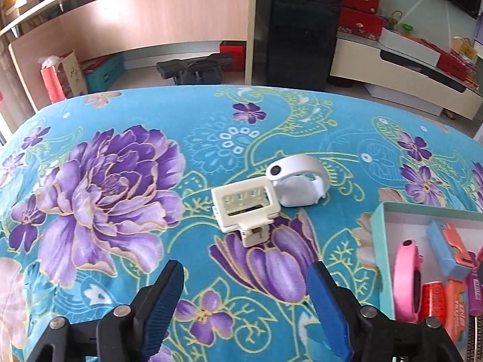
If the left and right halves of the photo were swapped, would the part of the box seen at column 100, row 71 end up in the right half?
yes
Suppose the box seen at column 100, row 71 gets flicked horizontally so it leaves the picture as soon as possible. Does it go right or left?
left
